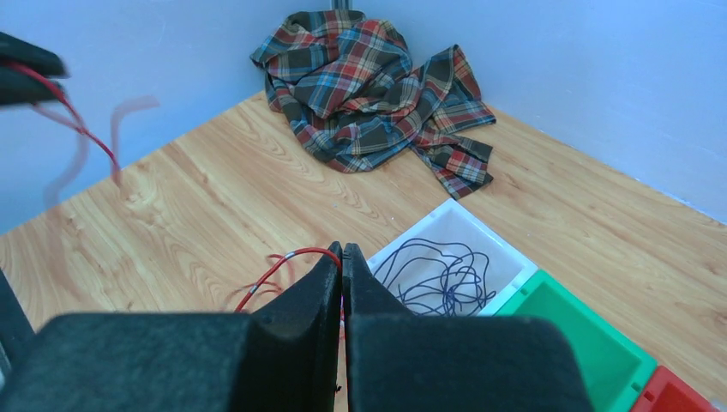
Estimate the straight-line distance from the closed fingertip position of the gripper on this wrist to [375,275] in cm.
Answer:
24.3

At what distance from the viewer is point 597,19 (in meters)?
0.470

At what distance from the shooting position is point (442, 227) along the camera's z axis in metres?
0.423

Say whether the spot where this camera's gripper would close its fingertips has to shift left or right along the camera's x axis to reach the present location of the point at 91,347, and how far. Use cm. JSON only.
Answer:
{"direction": "left", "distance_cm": 1.8}

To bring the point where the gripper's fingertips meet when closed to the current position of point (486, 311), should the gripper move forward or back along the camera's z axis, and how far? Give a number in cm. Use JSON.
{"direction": "forward", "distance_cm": 19.7}

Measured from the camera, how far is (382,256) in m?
0.382

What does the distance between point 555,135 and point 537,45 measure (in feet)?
0.484

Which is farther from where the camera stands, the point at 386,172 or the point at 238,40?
the point at 238,40

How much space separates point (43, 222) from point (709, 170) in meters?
0.896

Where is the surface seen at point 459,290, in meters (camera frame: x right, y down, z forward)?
(0.118, 0.103, 0.437)

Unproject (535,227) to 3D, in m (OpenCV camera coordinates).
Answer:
(0.239, 0.031, 0.500)

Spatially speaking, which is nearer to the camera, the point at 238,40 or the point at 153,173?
the point at 153,173

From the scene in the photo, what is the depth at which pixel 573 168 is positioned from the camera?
0.564m

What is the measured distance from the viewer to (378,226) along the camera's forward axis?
1.641 ft

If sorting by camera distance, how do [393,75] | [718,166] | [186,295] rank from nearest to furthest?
1. [186,295]
2. [718,166]
3. [393,75]

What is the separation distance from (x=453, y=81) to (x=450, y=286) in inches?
15.11

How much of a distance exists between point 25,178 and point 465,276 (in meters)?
0.613

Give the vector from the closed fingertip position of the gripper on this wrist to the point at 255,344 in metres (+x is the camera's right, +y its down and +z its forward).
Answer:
(-0.004, -0.006, -0.113)

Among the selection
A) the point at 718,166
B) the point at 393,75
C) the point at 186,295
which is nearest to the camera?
the point at 186,295

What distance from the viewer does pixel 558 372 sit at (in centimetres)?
3.1

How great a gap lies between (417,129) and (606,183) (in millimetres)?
294

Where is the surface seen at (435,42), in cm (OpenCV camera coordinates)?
(13.6, -29.1, 66.4)

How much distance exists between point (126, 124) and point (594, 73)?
700mm

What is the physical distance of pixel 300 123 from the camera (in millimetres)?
582

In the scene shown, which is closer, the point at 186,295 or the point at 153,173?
the point at 186,295

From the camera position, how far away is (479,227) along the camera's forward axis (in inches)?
15.98

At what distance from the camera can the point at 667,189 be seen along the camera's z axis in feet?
1.729
